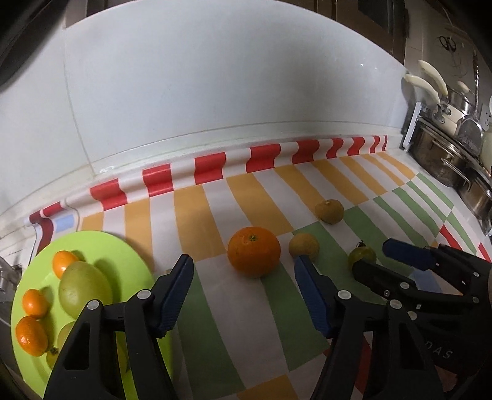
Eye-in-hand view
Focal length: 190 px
Operator: Looking at the picture, what's the actual width of the large orange?
Robot: 4.2 cm
Operator: please estimate depth for the lime plate
Robot: 13.8 cm
Operator: Give an estimate of the distance between the large orange near column 254, row 251 and the lime plate near column 128, row 256.
Robot: 10.8 cm
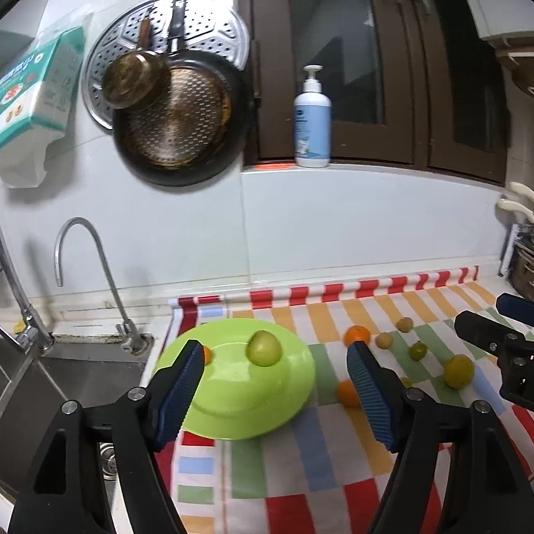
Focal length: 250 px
Operator: Looking at the picture, what's the actual width of the green fruit?
Robot: 5.1 cm
Operator: please estimate depth for the striped cloth
Robot: 23.6 cm
Operator: Give an estimate of the distance between the green fruit near column 264, row 348 and the lime-green plate near column 238, row 411.
Robot: 9.1 cm
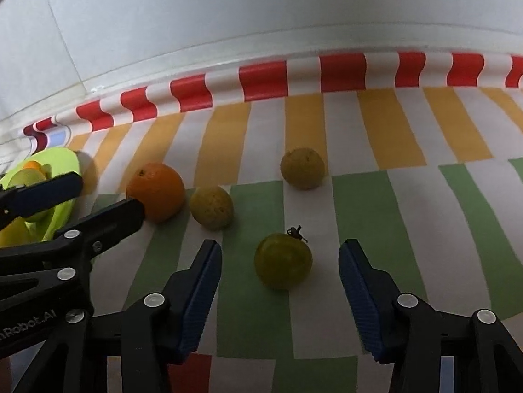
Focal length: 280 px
Operator: Looking at the picture, what's the actual width of the green stemmed fruit?
Robot: 2.9 cm
Operator: please estimate depth for the green stemmed fruit
Robot: 12.7 cm
